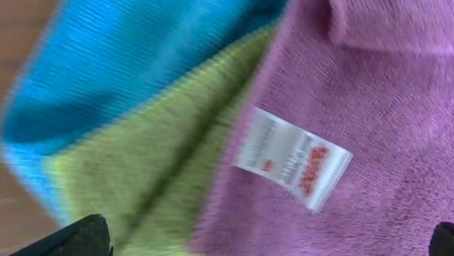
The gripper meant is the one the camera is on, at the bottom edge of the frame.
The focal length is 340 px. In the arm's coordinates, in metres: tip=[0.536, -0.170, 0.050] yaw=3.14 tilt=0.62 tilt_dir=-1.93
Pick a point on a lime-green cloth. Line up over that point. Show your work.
Lime-green cloth: at (133, 176)
Where the gripper would land: (251, 234)
Gap right in the image ≈ -0.039 m
Gap up in the image ≈ 0.019 m
Image right, in the arm's axes = (cos(yaw), sin(yaw)) = (cos(3.14), sin(3.14)) = (-1.000, 0.002)
Image up, in the arm's axes = (-sin(yaw), cos(yaw)) = (-0.002, -1.000)
Move = gap right × image right + gap up × image up = -0.039 × (-1.000, 0.002) + 0.019 × (-0.002, -1.000) = (0.039, -0.019) m
Target = tip + move = (0.536, -0.170) + (0.039, -0.019) = (0.575, -0.189) m
Distance to move = √(0.039² + (-0.019)²) = 0.043 m
Already lined up (within 0.02 m)? 0.043 ≥ 0.02, so no
